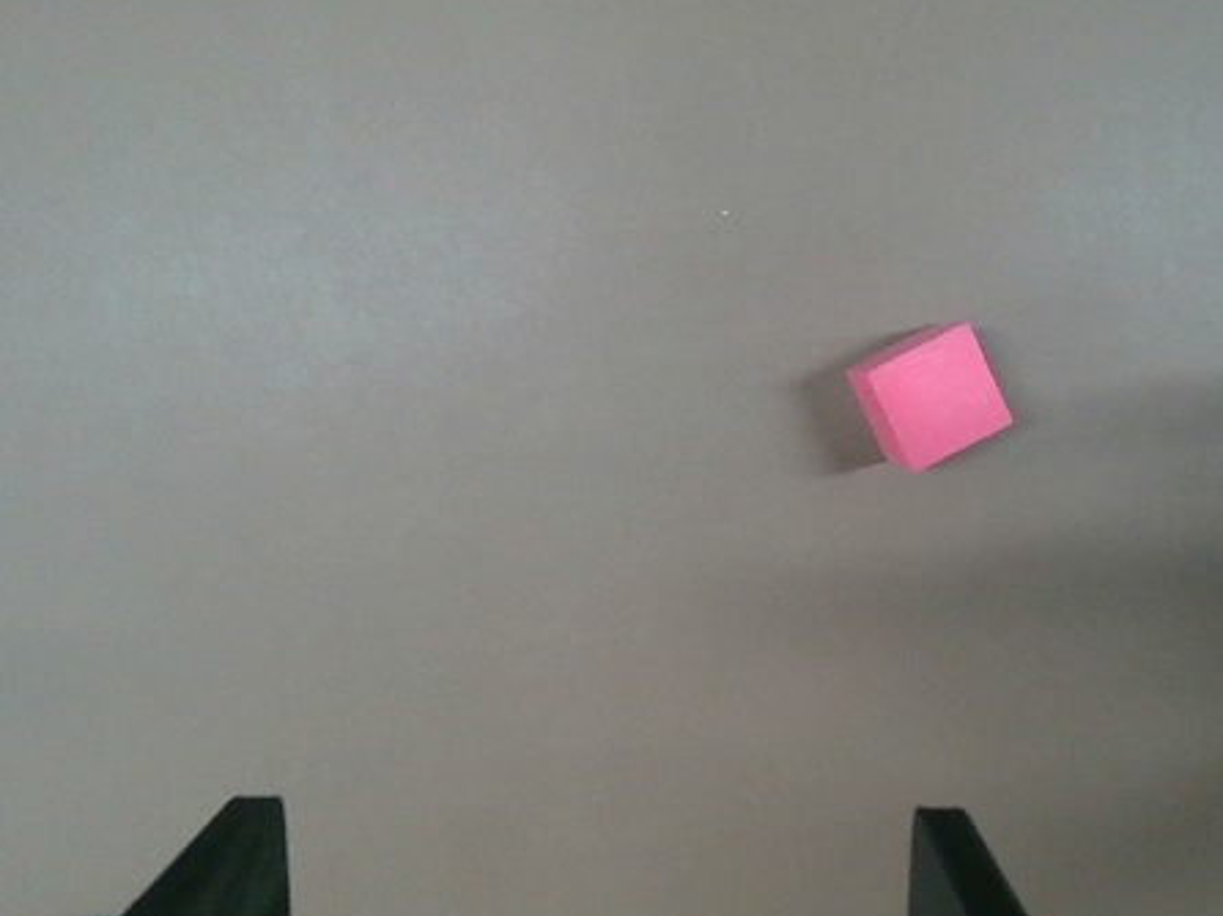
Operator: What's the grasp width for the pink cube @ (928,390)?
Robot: about 0.066 meters
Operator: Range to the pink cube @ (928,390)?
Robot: about 0.554 meters
